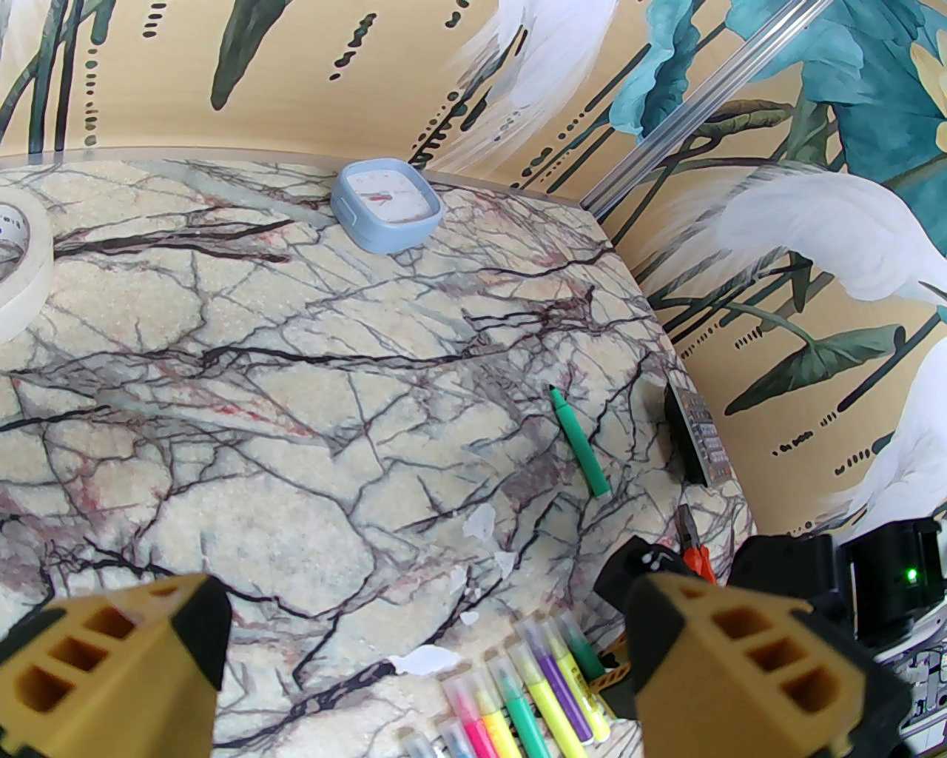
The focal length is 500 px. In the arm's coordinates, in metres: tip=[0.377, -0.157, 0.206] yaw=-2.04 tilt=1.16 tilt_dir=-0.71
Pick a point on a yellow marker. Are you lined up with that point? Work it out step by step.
Yellow marker: pixel (550, 711)
Spot straight below the gripper: (239, 632)
Gap right in the picture ≈ 0.219 m
Gap up in the picture ≈ -0.058 m
Picture right, in the arm's axes = (cos(yaw), sin(yaw)) = (cos(-2.04), sin(-2.04)) = (-0.452, -0.892)
Picture up, in the arm's axes = (-sin(yaw), cos(yaw)) = (0.892, -0.452)
Move = gap right × picture right + gap up × picture up = 0.219 × (-0.452, -0.892) + (-0.058) × (0.892, -0.452) = (-0.151, -0.169) m
Target = tip + move = (0.377, -0.157) + (-0.151, -0.169) = (0.226, -0.326) m
Length of the move = √((-0.151)² + (-0.169)²) = 0.227 m
Lined up (within 0.02 m)? 0.227 ≥ 0.02, so no
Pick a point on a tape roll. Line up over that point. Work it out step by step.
Tape roll: pixel (24, 219)
Spot straight below the gripper: (239, 632)
Gap right in the picture ≈ -0.207 m
Gap up in the picture ≈ 0.201 m
Picture right, in the arm's axes = (cos(yaw), sin(yaw)) = (cos(-2.04), sin(-2.04)) = (-0.452, -0.892)
Picture up, in the arm's axes = (-sin(yaw), cos(yaw)) = (0.892, -0.452)
Move = gap right × picture right + gap up × picture up = -0.207 × (-0.452, -0.892) + 0.201 × (0.892, -0.452) = (0.273, 0.094) m
Target = tip + move = (0.377, -0.157) + (0.273, 0.094) = (0.650, -0.063) m
Length of the move = √(0.273² + 0.094²) = 0.289 m
Lined up already (within 0.02 m)? 0.289 ≥ 0.02, so no
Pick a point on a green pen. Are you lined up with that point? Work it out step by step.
Green pen: pixel (577, 438)
Spot straight below the gripper: (239, 632)
Gap right in the picture ≈ 0.283 m
Gap up in the picture ≈ 0.186 m
Picture right, in the arm's axes = (cos(yaw), sin(yaw)) = (cos(-2.04), sin(-2.04)) = (-0.452, -0.892)
Picture up, in the arm's axes = (-sin(yaw), cos(yaw)) = (0.892, -0.452)
Move = gap right × picture right + gap up × picture up = 0.283 × (-0.452, -0.892) + 0.186 × (0.892, -0.452) = (0.038, -0.337) m
Target = tip + move = (0.377, -0.157) + (0.038, -0.337) = (0.415, -0.494) m
Length of the move = √(0.038² + (-0.337)²) = 0.339 m
Lined up (within 0.02 m)? 0.339 ≥ 0.02, so no
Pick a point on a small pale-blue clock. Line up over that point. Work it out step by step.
Small pale-blue clock: pixel (386, 206)
Spot straight below the gripper: (239, 632)
Gap right in the picture ≈ 0.064 m
Gap up in the picture ≈ 0.352 m
Picture right, in the arm's axes = (cos(yaw), sin(yaw)) = (cos(-2.04), sin(-2.04)) = (-0.452, -0.892)
Picture up, in the arm's axes = (-sin(yaw), cos(yaw)) = (0.892, -0.452)
Move = gap right × picture right + gap up × picture up = 0.064 × (-0.452, -0.892) + 0.352 × (0.892, -0.452) = (0.285, -0.216) m
Target = tip + move = (0.377, -0.157) + (0.285, -0.216) = (0.662, -0.373) m
Length of the move = √(0.285² + (-0.216)²) = 0.358 m
Lined up already (within 0.02 m)? 0.358 ≥ 0.02, so no
